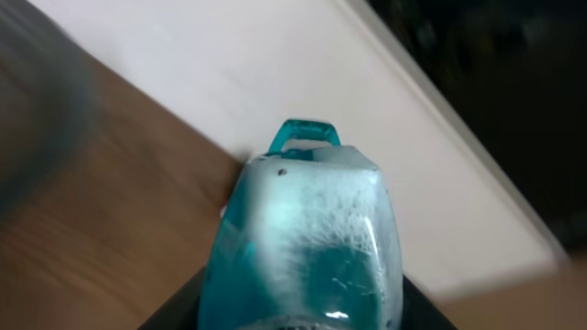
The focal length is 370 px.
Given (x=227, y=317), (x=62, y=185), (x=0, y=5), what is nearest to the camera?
(x=227, y=317)

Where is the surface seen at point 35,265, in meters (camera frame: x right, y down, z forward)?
(-0.299, 0.116, 0.420)

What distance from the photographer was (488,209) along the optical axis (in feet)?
2.684

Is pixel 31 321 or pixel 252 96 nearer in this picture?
pixel 31 321

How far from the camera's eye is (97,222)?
49.4 centimetres

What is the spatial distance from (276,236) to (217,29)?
0.540 meters

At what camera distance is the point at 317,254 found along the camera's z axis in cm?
8.0

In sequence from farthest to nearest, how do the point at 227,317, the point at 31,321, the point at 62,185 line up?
the point at 62,185 → the point at 31,321 → the point at 227,317

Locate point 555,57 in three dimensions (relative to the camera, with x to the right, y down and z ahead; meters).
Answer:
(0.443, -0.182, 0.613)

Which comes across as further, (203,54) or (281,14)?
(203,54)

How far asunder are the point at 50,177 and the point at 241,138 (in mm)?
331

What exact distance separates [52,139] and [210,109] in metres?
0.257

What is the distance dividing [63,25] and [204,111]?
0.258 metres

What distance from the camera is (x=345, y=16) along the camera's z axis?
0.531 meters

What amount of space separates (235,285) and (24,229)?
465mm

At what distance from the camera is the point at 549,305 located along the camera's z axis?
0.953 m

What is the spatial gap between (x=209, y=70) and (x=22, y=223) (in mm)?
343

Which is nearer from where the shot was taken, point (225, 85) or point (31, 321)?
point (31, 321)

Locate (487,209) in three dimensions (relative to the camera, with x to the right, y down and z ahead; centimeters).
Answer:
(43.0, 9.9, 81.8)

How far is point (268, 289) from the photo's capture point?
7.7 centimetres

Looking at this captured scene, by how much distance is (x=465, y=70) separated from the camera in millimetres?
637

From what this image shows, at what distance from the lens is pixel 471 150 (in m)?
0.705

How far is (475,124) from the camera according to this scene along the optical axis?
0.720m
